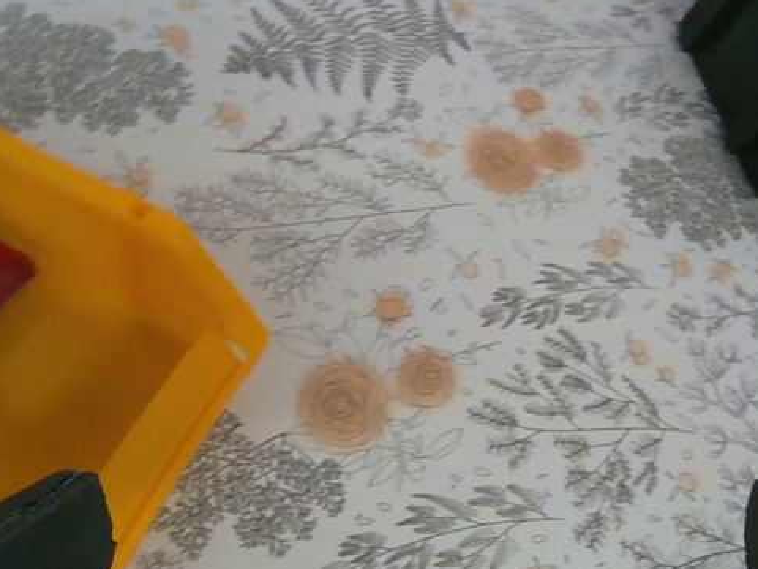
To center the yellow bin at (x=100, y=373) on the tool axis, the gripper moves 13 cm to the left and 9 cm down.
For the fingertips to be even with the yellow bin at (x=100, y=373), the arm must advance 16 cm.
